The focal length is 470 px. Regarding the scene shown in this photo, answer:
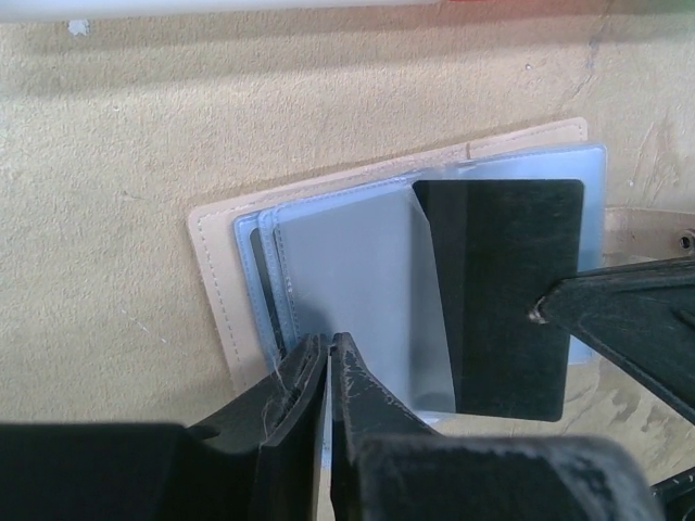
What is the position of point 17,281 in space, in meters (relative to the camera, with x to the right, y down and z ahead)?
(-0.090, 0.006, 0.126)

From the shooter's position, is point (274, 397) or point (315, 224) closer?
point (274, 397)

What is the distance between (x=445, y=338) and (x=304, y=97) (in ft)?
0.313

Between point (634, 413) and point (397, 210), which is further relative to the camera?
point (634, 413)

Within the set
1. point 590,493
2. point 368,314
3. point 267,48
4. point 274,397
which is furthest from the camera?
point 368,314

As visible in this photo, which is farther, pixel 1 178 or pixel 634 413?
pixel 634 413

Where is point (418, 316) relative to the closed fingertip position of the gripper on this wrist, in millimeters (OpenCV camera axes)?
(32, -6, 19)

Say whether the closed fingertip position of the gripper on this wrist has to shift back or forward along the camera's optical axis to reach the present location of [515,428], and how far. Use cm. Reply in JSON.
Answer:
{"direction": "forward", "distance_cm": 6.0}

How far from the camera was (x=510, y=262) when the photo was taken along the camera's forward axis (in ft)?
0.498

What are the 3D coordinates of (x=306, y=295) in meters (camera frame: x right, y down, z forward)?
(-0.013, 0.012, 0.154)

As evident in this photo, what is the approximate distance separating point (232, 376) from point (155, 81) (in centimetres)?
9.3

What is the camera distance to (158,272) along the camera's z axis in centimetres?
14.0

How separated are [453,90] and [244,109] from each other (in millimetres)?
76

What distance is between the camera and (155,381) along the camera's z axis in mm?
145

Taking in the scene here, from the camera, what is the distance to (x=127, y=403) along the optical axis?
143 millimetres

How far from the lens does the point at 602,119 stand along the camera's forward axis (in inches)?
7.87

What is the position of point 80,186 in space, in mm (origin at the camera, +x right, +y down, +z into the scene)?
(-73, -20, 128)

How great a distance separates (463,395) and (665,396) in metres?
0.062

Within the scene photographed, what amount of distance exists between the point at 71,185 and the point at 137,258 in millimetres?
26

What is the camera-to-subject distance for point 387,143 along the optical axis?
0.162 meters

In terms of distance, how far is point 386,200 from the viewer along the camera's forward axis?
0.516ft

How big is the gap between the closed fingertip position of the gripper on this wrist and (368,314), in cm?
2.1

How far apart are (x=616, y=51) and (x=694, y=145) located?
0.238 ft

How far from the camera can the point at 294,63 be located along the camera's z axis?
14.5 centimetres

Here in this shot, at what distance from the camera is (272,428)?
0.074m

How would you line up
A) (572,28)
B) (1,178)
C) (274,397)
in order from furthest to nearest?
(572,28) > (1,178) > (274,397)

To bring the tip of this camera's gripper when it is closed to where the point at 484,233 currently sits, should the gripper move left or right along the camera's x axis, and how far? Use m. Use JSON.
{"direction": "right", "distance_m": 0.051}
